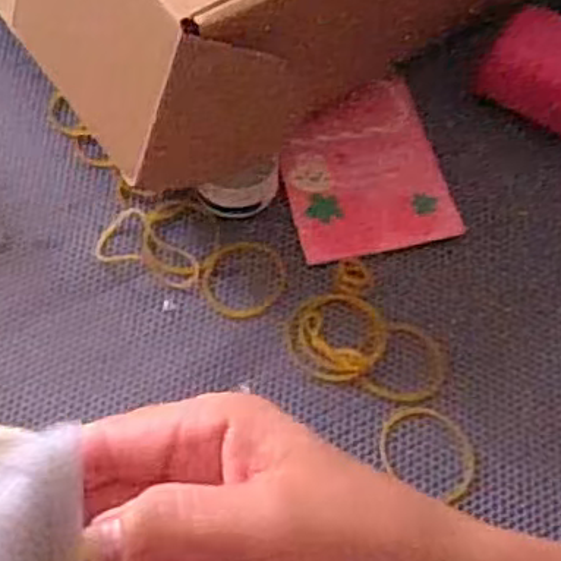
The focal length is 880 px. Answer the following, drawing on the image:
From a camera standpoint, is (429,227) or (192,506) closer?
(192,506)

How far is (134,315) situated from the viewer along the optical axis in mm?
362

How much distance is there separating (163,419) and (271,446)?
32 mm

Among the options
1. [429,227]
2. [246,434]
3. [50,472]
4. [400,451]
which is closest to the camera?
[50,472]

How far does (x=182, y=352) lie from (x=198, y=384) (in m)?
0.015

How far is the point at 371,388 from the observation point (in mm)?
359

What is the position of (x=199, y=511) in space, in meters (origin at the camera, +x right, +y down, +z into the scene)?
(-0.020, 0.057, 0.216)

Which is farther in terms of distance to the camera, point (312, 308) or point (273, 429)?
point (312, 308)

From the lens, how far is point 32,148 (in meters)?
0.393

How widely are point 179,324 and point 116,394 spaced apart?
0.128 feet

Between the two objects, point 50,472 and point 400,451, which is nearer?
point 50,472

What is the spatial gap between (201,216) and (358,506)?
7.14 inches

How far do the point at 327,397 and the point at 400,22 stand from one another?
0.597 feet

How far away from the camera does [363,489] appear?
0.238 m

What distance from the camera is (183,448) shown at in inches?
9.62

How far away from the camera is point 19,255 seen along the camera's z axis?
14.62 inches

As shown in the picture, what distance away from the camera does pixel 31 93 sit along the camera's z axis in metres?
0.408

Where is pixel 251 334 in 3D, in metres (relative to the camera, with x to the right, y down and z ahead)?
(-0.012, 0.022, 0.361)

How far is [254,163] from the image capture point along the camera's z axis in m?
0.391

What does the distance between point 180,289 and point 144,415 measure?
4.94 inches

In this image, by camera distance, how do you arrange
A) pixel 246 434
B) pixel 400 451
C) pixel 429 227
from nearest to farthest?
pixel 246 434, pixel 400 451, pixel 429 227

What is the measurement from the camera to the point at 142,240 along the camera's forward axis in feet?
1.234

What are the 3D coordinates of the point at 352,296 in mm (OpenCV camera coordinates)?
(29, 7, 366)
